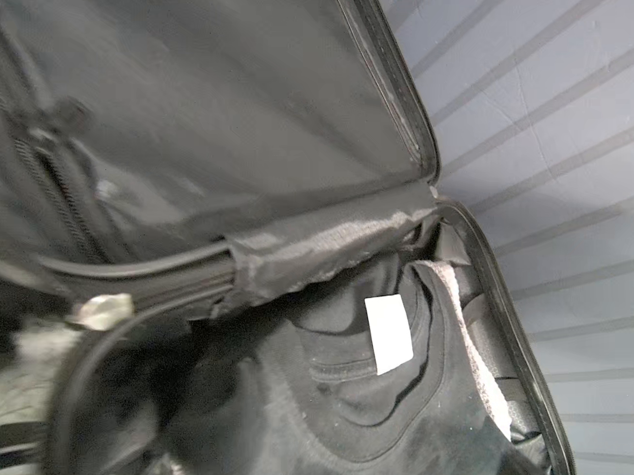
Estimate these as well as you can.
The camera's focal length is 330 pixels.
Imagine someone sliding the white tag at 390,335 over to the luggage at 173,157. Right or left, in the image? left
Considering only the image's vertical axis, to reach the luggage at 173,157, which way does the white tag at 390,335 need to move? up
